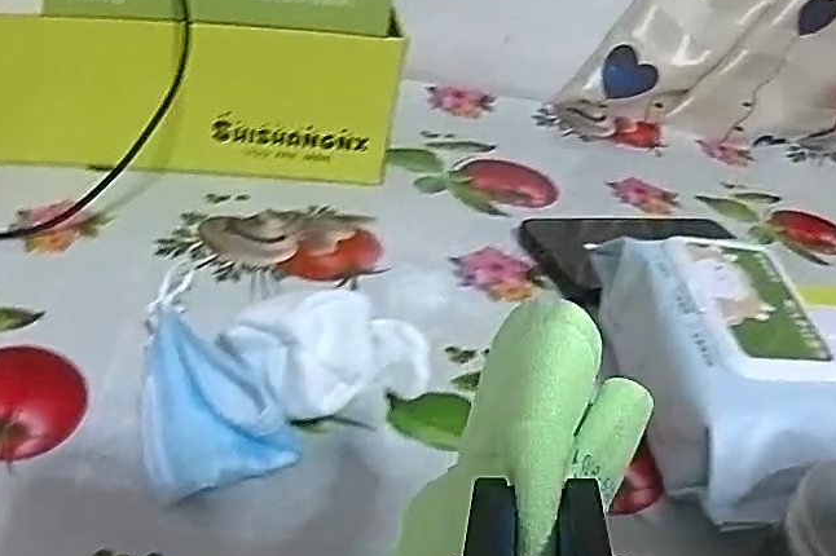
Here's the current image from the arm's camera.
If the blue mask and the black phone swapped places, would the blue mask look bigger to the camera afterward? no
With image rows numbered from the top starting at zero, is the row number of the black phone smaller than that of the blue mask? yes
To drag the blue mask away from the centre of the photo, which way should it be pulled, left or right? left
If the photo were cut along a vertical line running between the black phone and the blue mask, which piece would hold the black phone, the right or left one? right
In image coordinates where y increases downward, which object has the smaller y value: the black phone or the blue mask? the black phone
